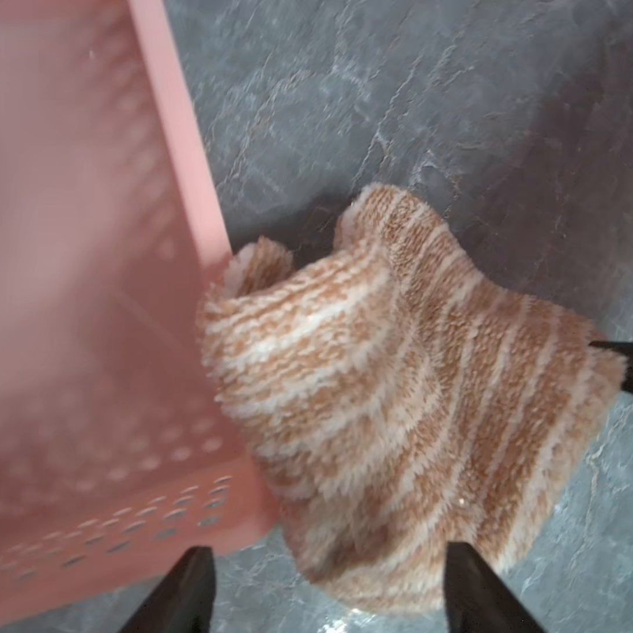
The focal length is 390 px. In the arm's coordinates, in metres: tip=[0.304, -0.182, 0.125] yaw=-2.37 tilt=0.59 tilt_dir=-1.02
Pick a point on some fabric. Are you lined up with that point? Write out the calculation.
Fabric: pixel (419, 392)
Spot straight below the gripper: (317, 522)
Offset right in the picture ≈ 0.039 m
Offset up in the picture ≈ 0.037 m
Picture right, in the arm's axes = (cos(yaw), sin(yaw)) = (cos(-2.37), sin(-2.37)) = (-0.717, -0.697)
Picture up, in the arm's axes = (-sin(yaw), cos(yaw)) = (0.697, -0.717)
Move = offset right × picture right + offset up × picture up = 0.039 × (-0.717, -0.697) + 0.037 × (0.697, -0.717) = (-0.002, -0.054) m
Goal = tip + move = (0.304, -0.182) + (-0.002, -0.054) = (0.302, -0.236) m
Length of the move = √((-0.002)² + (-0.054)²) = 0.054 m
Lined up (within 0.02 m)? 0.054 ≥ 0.02, so no
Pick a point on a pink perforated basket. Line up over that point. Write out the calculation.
Pink perforated basket: pixel (12, 452)
Spot straight below the gripper: (317, 522)
Offset right in the picture ≈ -0.137 m
Offset up in the picture ≈ 0.011 m
Picture right, in the arm's axes = (cos(yaw), sin(yaw)) = (cos(-2.37), sin(-2.37)) = (-0.717, -0.697)
Picture up, in the arm's axes = (-sin(yaw), cos(yaw)) = (0.697, -0.717)
Move = offset right × picture right + offset up × picture up = -0.137 × (-0.717, -0.697) + 0.011 × (0.697, -0.717) = (0.106, 0.088) m
Goal = tip + move = (0.304, -0.182) + (0.106, 0.088) = (0.410, -0.094) m
Length of the move = √(0.106² + 0.088²) = 0.138 m
Already lined up (within 0.02 m)? 0.138 ≥ 0.02, so no
